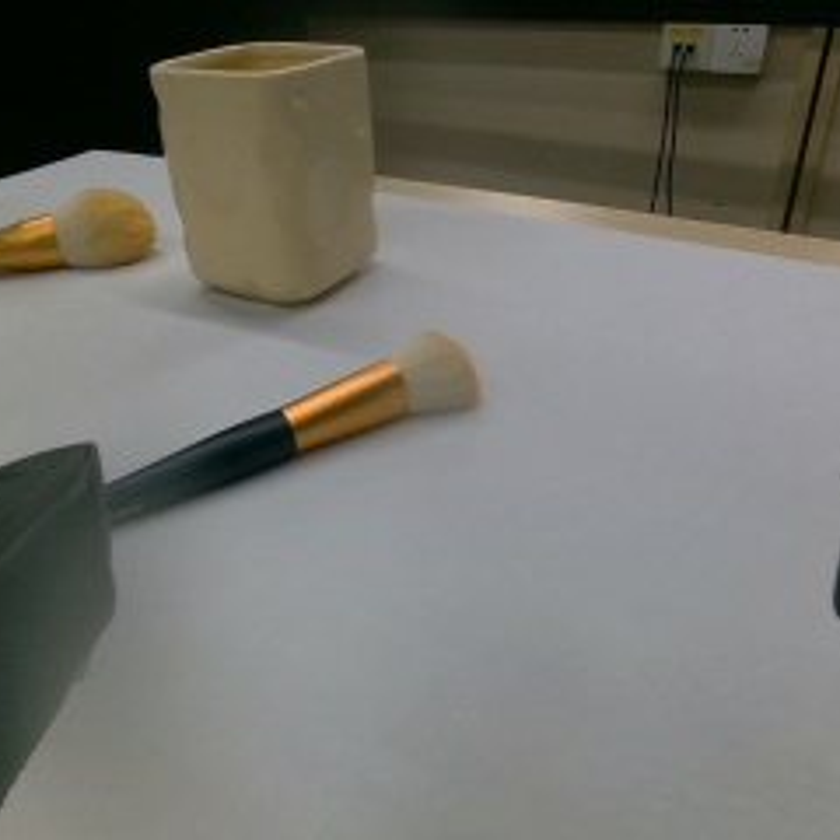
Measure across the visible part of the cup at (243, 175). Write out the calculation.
Actual size ~ 9.5 cm
Edge pixels: (172, 183), (371, 163)
Size in the image = sqrt((371 - 172)**2 + (183 - 163)**2) = 200 px
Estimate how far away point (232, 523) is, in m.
0.242
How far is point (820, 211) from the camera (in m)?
1.357
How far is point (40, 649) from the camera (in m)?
0.075
